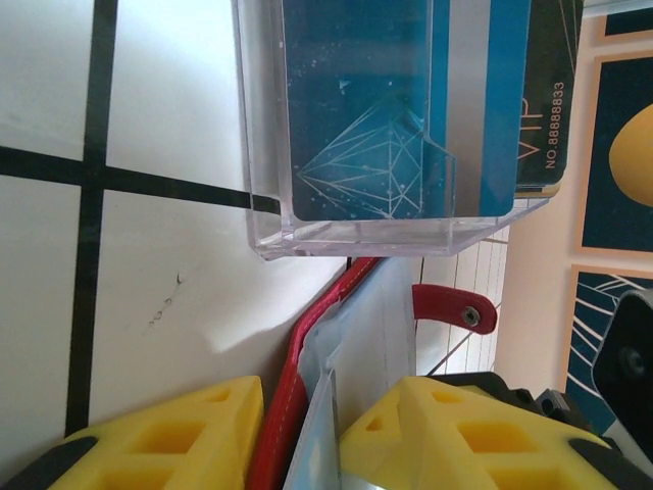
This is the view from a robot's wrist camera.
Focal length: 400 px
The spot at column 429, row 135 or the spot at column 618, row 176: which one is farther away from the camera?
=> The spot at column 618, row 176
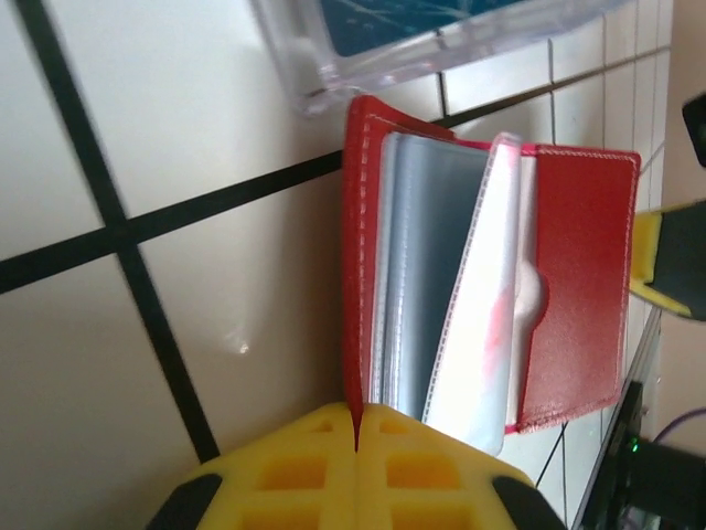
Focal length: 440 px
The spot at column 210, row 131 or the spot at column 607, row 432: which one is farther away from the camera?
=> The spot at column 607, row 432
